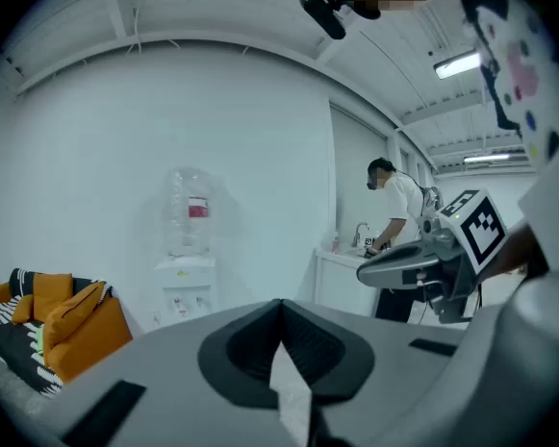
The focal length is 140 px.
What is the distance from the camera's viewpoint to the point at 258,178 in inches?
40.54

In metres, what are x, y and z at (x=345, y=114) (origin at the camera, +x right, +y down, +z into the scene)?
(0.967, -1.593, 1.731)

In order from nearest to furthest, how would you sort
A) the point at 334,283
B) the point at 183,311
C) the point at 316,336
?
1. the point at 316,336
2. the point at 183,311
3. the point at 334,283

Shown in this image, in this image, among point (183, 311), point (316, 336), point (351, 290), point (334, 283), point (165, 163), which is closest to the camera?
point (316, 336)

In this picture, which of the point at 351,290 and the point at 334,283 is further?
the point at 334,283

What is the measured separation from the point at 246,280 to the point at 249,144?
39.55 inches

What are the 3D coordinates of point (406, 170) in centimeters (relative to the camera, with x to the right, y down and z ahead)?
(283.3, -119.9, 254.0)

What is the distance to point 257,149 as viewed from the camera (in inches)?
40.16

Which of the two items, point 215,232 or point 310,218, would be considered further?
point 310,218

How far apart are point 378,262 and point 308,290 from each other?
47.24 inches

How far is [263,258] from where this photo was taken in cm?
105.0

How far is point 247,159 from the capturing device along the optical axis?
3.258 ft

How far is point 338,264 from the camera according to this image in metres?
1.032

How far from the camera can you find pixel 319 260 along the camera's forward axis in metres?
1.189

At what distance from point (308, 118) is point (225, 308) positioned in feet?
5.887

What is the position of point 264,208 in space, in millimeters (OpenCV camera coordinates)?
(-112, -113, 1050)

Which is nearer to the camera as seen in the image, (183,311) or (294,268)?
(183,311)

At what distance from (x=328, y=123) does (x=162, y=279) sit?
6.172 feet

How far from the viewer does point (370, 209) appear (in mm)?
1896

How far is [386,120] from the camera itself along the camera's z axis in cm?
197.9

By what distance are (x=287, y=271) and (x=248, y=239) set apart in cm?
41.2

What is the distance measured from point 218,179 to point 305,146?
800 millimetres

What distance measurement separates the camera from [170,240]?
59.8 centimetres
